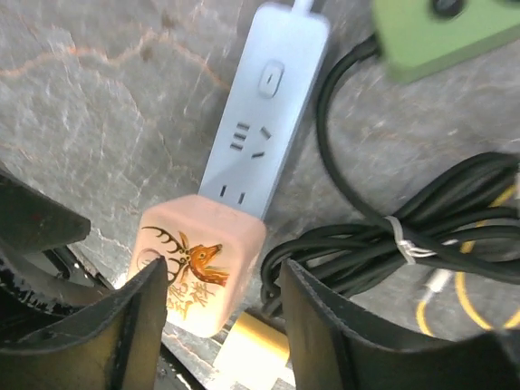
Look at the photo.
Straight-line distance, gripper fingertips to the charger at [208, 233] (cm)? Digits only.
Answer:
2.5
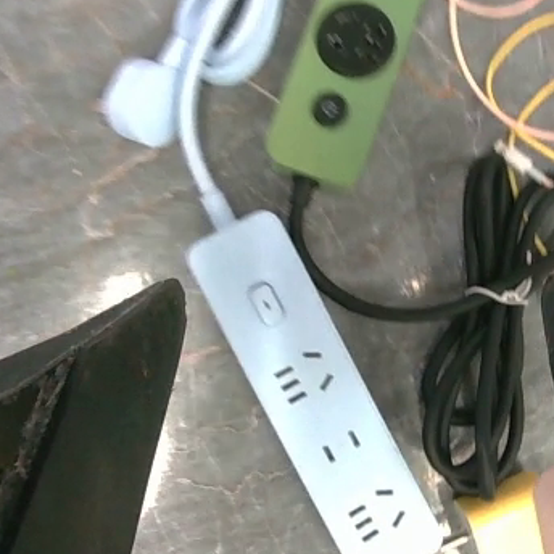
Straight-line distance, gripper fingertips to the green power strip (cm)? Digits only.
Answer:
16.6
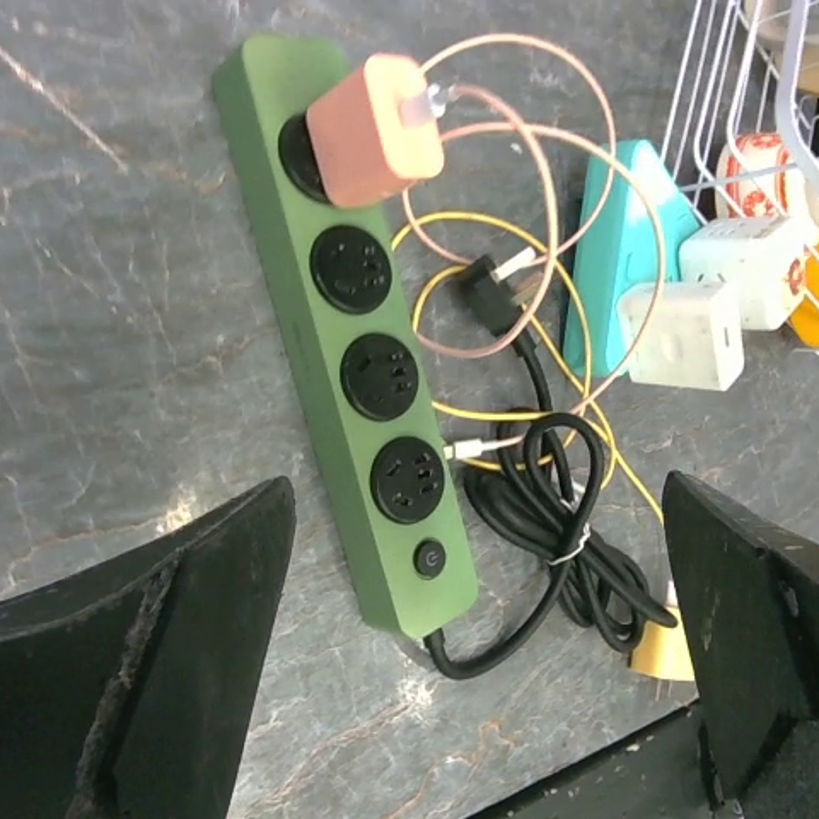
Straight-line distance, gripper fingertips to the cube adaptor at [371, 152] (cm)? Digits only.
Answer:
14.4
